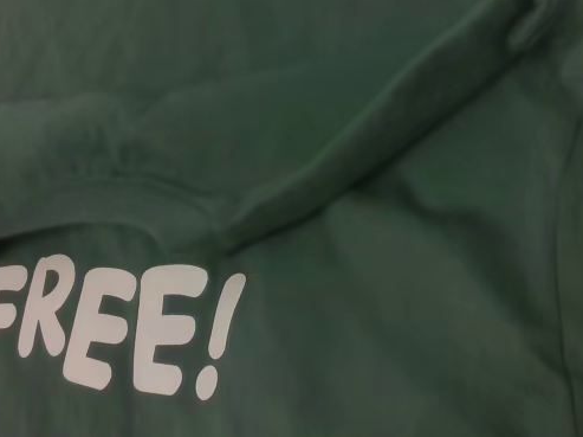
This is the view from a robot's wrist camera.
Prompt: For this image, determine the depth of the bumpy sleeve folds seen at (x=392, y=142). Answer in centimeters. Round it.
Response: 26cm

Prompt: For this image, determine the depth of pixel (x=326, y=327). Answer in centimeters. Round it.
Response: 26cm

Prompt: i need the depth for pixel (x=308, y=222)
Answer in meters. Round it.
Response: 0.28m

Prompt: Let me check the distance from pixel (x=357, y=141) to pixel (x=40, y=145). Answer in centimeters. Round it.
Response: 21cm

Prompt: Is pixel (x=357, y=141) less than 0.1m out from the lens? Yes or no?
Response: no

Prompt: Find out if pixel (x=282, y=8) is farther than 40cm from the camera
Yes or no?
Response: no

